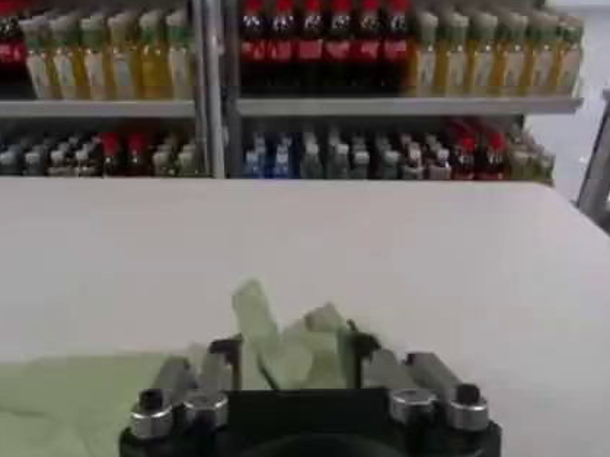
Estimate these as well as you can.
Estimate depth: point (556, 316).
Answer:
The camera sees point (556, 316) at a depth of 1.2 feet.
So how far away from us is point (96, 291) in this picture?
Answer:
The z-distance from the camera to point (96, 291) is 1.3 feet.
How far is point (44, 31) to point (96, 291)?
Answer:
Going straight from point (44, 31) to point (96, 291) covers 3.6 feet.
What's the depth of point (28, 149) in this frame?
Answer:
Point (28, 149) appears at a camera distance of 4.6 feet.
